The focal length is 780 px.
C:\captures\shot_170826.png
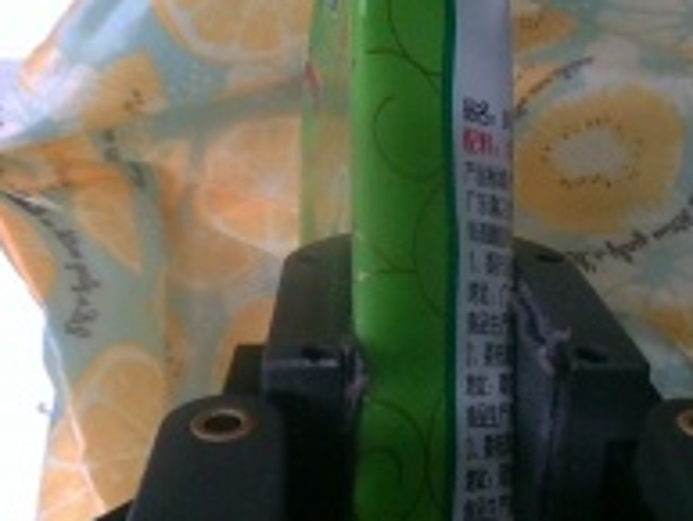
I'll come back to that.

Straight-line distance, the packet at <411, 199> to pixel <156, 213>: 157mm.
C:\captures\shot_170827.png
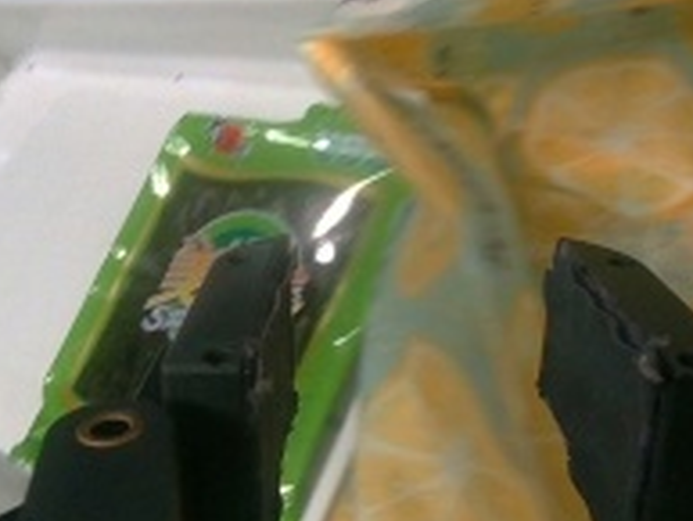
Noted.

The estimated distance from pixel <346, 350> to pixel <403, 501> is 95mm.
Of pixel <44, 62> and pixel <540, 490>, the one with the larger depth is pixel <44, 62>.
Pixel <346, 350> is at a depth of 238mm.
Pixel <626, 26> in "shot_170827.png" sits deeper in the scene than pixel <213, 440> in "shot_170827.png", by 124mm.
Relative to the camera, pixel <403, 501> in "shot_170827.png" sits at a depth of 145mm.
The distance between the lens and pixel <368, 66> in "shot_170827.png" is 153mm.
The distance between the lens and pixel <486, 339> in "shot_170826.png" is 85mm.
